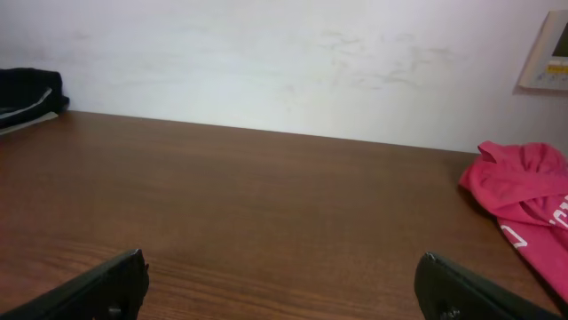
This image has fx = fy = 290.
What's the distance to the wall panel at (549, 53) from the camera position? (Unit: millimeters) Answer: Close to 496 millimeters.
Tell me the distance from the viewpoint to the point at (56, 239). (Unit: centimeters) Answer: Depth: 33.8 centimeters.
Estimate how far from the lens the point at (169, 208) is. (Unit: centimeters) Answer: Its depth is about 39.8 centimeters.
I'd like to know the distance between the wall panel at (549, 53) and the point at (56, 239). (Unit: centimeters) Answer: About 80.0 centimeters apart.
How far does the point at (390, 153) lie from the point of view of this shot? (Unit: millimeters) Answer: Close to 582 millimeters.
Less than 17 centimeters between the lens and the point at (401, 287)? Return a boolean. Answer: false
